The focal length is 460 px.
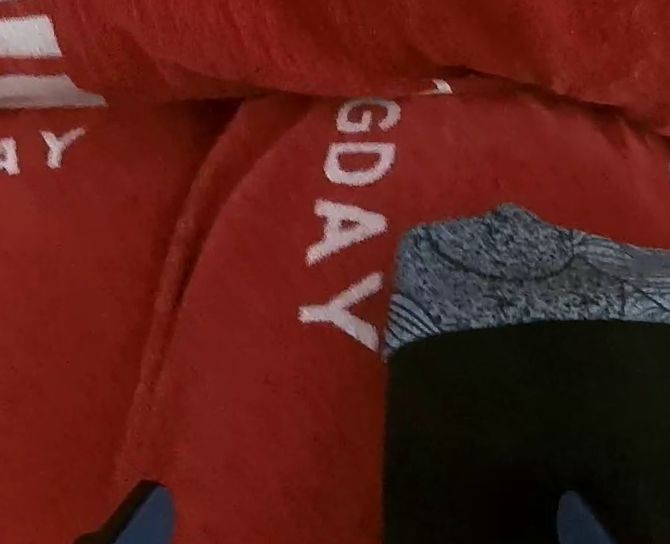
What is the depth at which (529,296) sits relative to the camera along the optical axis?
130 millimetres

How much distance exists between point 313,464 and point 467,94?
20.8 centimetres

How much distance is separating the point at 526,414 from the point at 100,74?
239 millimetres

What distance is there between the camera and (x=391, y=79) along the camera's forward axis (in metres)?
0.229

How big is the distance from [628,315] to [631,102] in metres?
0.165

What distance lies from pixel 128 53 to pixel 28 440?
188 mm

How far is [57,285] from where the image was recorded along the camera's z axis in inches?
8.07

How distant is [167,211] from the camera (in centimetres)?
23.2

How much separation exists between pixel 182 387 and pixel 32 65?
182 mm

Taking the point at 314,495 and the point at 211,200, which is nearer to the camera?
the point at 314,495

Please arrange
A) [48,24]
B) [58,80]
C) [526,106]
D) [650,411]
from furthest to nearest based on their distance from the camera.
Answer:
1. [526,106]
2. [58,80]
3. [48,24]
4. [650,411]

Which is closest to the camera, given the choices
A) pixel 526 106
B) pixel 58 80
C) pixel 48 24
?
pixel 48 24

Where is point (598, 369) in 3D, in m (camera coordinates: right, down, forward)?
(0.076, 0.026, 0.116)

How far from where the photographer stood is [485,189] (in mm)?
218

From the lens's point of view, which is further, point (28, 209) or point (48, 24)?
point (28, 209)

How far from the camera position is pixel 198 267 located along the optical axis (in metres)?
0.217

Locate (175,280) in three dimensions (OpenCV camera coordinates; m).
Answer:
(-0.078, 0.003, 0.217)

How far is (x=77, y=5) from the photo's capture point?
155mm

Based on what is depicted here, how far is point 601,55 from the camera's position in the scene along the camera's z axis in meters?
0.180

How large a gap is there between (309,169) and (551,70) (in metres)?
0.138

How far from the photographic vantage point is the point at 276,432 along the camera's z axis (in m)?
0.176

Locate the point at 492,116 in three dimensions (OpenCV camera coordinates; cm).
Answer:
(8.4, -8.9, 23.5)

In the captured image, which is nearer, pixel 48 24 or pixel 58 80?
pixel 48 24
